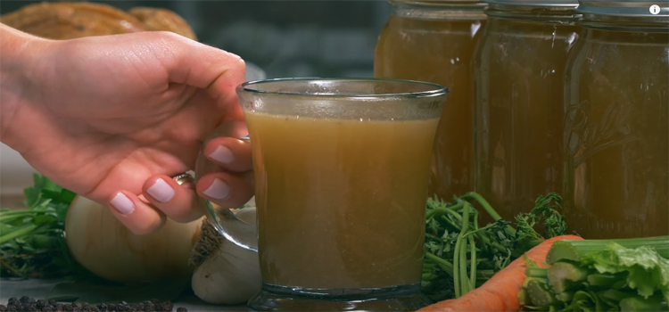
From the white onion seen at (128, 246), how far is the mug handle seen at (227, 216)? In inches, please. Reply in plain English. I'd say 2.4 inches.
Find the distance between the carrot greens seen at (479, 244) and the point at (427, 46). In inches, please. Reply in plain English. It comes to 4.5 inches.
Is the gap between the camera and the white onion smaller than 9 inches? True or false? False.
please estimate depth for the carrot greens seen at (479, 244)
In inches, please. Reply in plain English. Close to 21.3 inches.
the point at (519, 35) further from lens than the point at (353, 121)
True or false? True.
